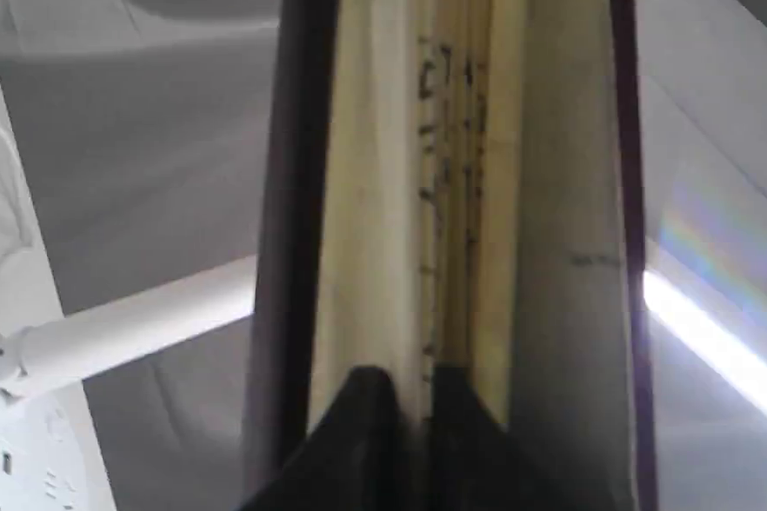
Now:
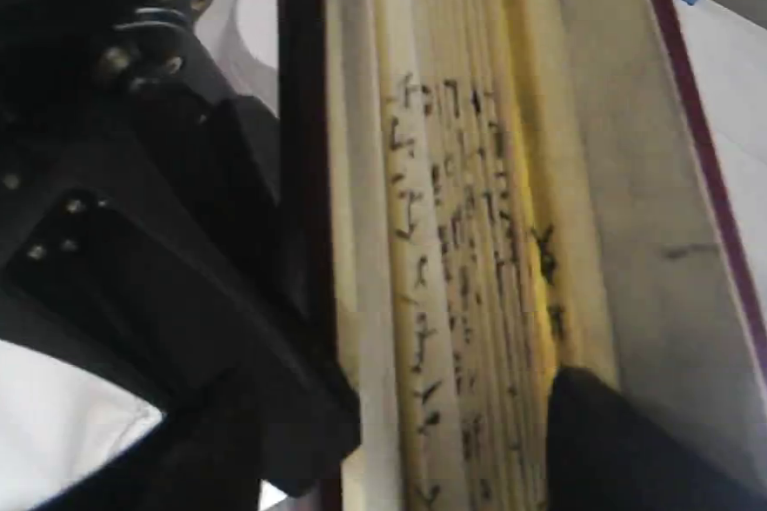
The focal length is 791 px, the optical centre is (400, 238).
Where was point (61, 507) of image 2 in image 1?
on the gripper
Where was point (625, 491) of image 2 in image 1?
on the gripper
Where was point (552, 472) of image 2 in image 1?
on the gripper
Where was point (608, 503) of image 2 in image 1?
on the gripper
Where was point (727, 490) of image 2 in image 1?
on the gripper
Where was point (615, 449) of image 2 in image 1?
on the gripper
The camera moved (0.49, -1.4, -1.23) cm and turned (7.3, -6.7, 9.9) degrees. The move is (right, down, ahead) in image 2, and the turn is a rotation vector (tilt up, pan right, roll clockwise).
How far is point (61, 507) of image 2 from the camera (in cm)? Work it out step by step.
Same point in image 1: it moves with the camera, so can't triangulate
Depth by eye ~ 7.7 cm
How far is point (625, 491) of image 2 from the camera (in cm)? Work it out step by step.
Same point in image 1: it moves with the camera, so can't triangulate
Depth by eye ~ 8.6 cm
